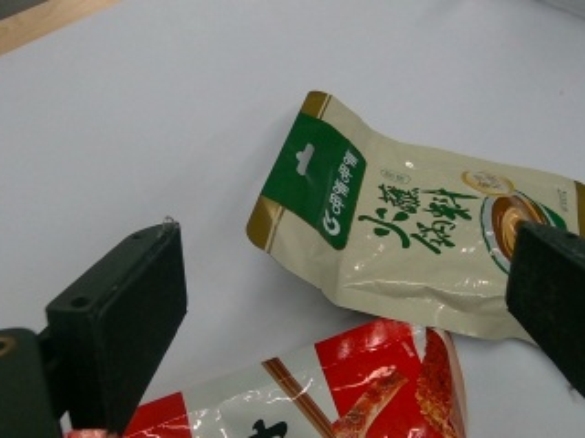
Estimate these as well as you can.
> Length of the straight line joining the surface at 238,137 and the red snack packet at 328,391 in millimetres? A rough figure will do. Write numbers in words.
two hundred twenty-two millimetres
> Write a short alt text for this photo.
Two food packets lie on a white surface between the dark jaws of a gripper.
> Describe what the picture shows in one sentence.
A beige and green packet with Chinese writing lies near a partly visible red and white packet on a white surface, with black gripper fingers at the left and right edges.
> For the log: distance between the surface at 300,90 and the surface at 64,312 in millimetres? A rough figure will do. Write numbers in words.
three hundred twenty-six millimetres
> Give me the range from the camera to the surface at 64,312. Give it in millimetres. A rough figure will do. Write numbers in words.
sixty-three millimetres
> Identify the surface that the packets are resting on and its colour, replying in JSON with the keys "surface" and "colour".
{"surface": "smooth flat surface, like a tabletop", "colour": "white"}
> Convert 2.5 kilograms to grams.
2,500 grams
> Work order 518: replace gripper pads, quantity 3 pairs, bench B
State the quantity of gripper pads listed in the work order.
The work order lists 3 pairs of gripper pads.
